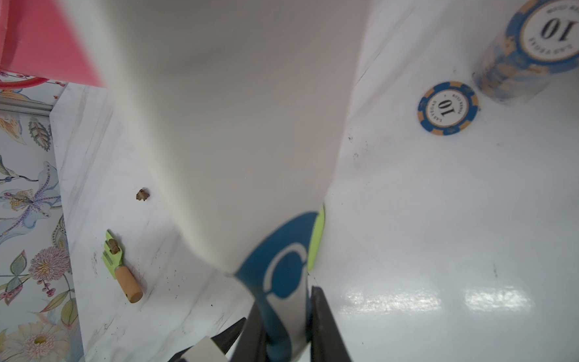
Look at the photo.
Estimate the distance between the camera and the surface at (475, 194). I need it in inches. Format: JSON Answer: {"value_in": 6.9}
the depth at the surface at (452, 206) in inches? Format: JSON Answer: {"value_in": 7.1}
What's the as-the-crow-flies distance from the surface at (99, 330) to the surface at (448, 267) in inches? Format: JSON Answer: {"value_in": 29.7}
